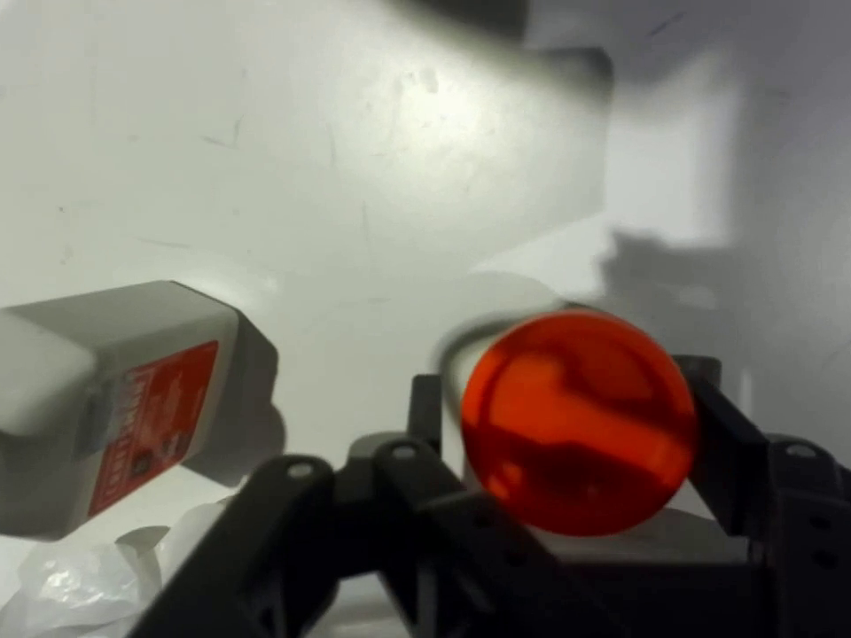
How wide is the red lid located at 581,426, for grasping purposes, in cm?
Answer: 5.1 centimeters.
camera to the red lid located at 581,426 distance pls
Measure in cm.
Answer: 14.4 centimeters.
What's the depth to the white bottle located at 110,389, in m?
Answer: 0.158 meters.
